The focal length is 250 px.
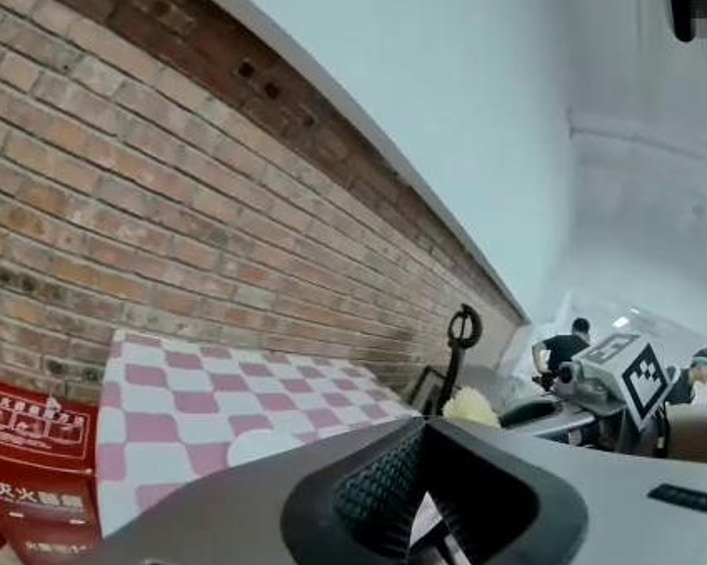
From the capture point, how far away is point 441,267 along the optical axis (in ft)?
3.75

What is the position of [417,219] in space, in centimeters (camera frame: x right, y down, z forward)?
(24.2, -25.0, 94.2)

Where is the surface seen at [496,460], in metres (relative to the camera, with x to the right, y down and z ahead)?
(0.041, 0.056, 0.058)

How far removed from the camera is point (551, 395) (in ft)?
0.65

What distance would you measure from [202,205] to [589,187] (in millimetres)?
3311

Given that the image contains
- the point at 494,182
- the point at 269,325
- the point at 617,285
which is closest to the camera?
the point at 269,325

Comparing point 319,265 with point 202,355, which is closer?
point 202,355

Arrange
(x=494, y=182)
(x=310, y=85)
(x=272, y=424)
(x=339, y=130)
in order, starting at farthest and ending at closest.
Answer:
(x=494, y=182) → (x=339, y=130) → (x=310, y=85) → (x=272, y=424)

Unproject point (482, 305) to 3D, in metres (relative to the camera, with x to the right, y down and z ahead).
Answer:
(0.905, 0.167, 1.613)

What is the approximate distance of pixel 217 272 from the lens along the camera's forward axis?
2.027 feet

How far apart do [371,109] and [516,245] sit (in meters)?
1.23

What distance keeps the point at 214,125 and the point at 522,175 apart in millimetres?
1309

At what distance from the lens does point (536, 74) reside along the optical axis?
0.81 meters

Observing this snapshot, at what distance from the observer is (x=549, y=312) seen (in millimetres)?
2319

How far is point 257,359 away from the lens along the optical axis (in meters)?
0.71

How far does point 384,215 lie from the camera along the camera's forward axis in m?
0.85

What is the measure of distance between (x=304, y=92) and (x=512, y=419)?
768 millimetres

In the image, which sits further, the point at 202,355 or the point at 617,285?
the point at 617,285

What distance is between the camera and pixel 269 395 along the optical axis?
22.52 inches

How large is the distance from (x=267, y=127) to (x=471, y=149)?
653 mm

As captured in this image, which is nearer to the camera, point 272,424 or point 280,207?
point 272,424

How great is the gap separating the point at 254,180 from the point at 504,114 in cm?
95.9

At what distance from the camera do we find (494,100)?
730 millimetres
